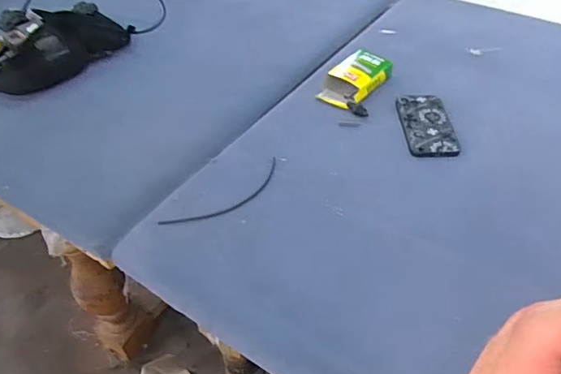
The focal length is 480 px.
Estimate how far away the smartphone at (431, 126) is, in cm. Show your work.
Edges: (396, 98), (460, 153)
Real size across the view ~ 14.2 cm
Size in the image = sqrt((460 - 396)**2 + (153 - 98)**2) = 84 px
Depth = focal length * real size / size in the image = 480 * 14.2 / 84 = 81.1 cm
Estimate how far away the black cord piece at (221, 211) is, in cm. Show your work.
Edges: (158, 225), (277, 160)
Real size across the view ~ 21.1 cm
Size in the image = sqrt((277 - 158)**2 + (225 - 160)**2) = 136 px
Depth = focal length * real size / size in the image = 480 * 21.1 / 136 = 74.5 cm
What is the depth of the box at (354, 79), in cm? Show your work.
Edges: (326, 103), (379, 56)
Real size across the view ~ 13.2 cm
Size in the image = sqrt((379 - 326)**2 + (103 - 56)**2) = 71 px
Depth = focal length * real size / size in the image = 480 * 13.2 / 71 = 89.2 cm
